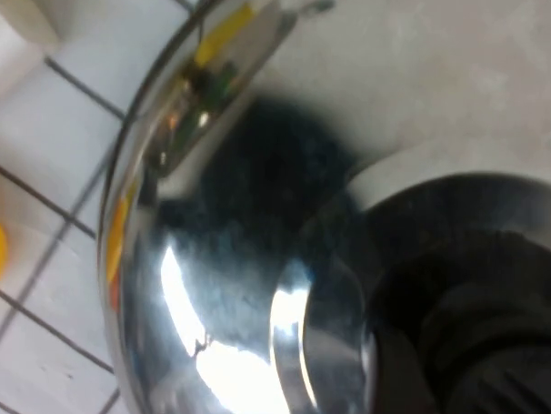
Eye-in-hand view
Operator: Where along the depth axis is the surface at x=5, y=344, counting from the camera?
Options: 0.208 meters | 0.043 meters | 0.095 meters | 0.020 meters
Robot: 0.208 meters
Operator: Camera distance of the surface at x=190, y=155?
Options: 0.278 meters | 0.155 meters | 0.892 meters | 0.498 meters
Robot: 0.155 meters
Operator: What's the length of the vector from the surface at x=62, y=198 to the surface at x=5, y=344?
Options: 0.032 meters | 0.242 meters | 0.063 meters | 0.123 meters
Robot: 0.063 meters
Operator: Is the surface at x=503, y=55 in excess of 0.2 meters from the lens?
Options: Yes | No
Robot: No
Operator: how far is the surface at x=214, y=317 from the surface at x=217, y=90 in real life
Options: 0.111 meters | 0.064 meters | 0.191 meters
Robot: 0.064 meters
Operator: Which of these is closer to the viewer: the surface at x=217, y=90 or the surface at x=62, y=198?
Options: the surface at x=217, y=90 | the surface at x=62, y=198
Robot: the surface at x=217, y=90
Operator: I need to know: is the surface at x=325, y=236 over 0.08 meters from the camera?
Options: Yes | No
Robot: Yes
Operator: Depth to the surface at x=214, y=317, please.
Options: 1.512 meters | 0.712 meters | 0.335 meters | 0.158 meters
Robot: 0.158 meters
